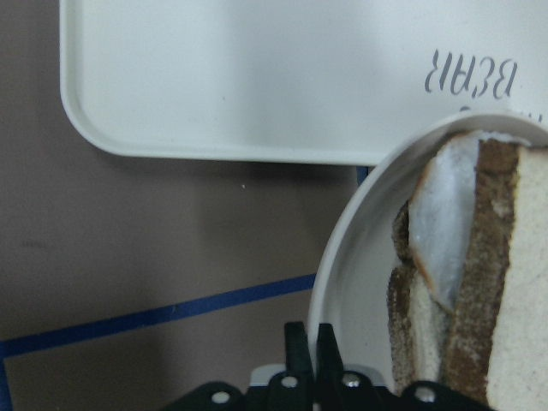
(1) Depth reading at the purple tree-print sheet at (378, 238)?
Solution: not in frame
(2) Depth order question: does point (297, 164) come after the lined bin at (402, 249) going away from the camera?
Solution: no lined bin in view
